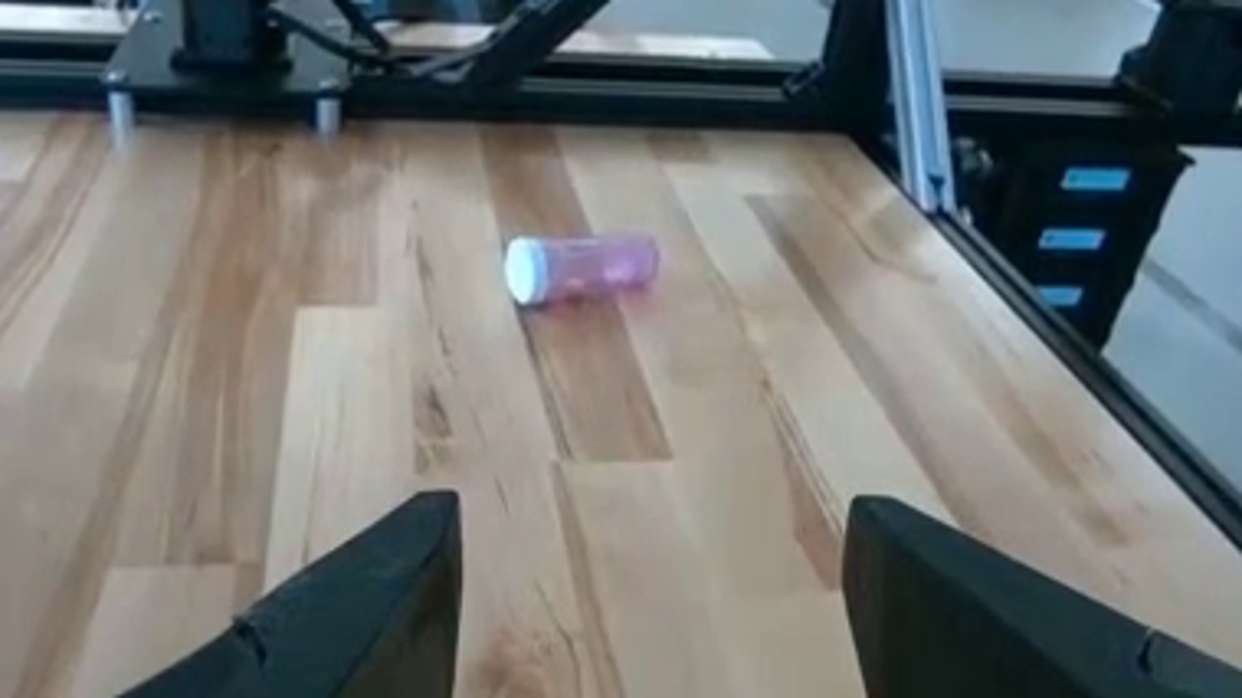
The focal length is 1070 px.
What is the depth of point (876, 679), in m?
0.098
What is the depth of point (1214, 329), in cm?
224.2
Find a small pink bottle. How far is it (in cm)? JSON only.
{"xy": [558, 270], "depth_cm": 43.5}
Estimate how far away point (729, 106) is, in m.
0.625
